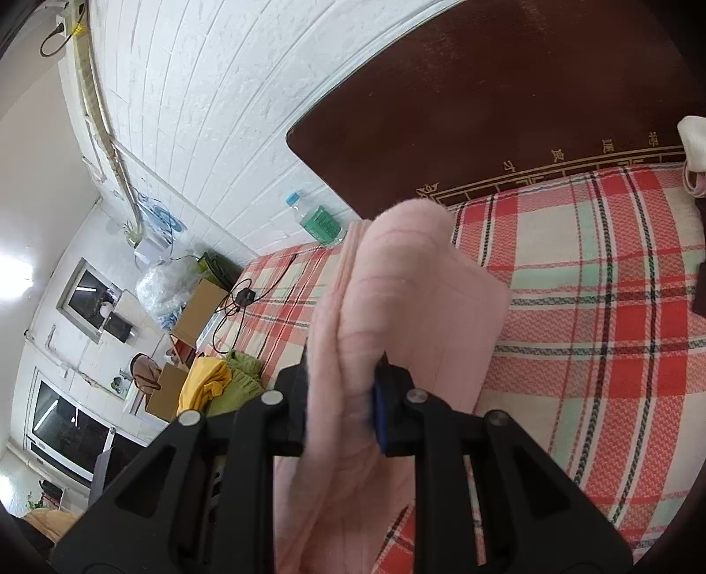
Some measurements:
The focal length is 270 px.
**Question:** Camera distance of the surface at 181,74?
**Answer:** 0.365 m.

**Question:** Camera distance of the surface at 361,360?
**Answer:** 0.094 m.

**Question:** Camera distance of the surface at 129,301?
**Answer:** 1.785 m.

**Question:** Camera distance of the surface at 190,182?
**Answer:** 0.761 m.

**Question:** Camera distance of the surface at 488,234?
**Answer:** 0.298 m.

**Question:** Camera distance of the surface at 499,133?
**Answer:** 0.257 m.

